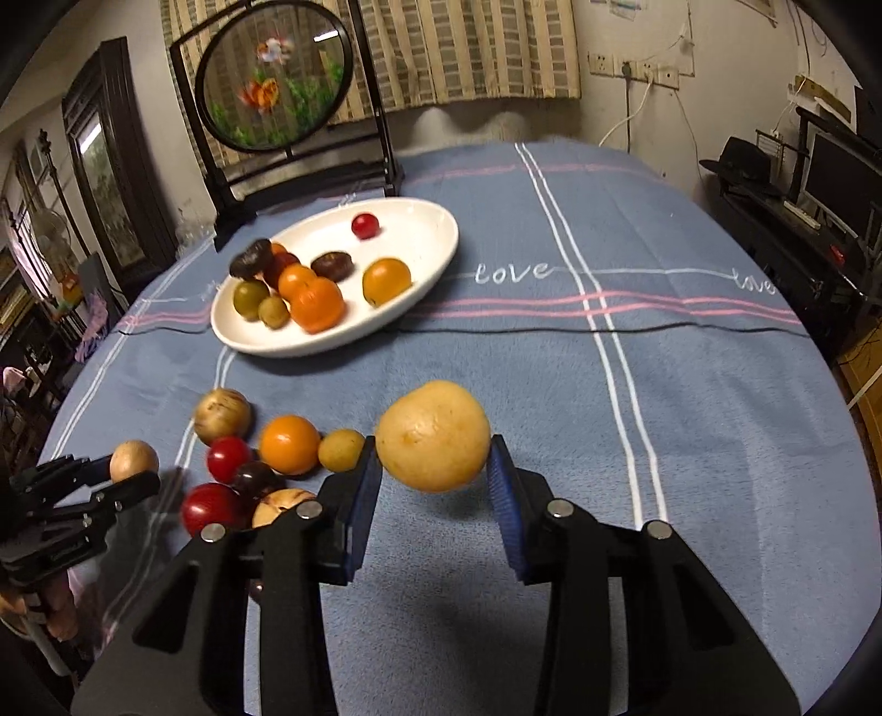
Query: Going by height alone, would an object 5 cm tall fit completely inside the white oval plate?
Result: No.
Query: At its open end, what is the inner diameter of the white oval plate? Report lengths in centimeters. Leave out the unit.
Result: 24
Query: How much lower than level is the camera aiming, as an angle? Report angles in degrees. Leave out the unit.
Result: 47
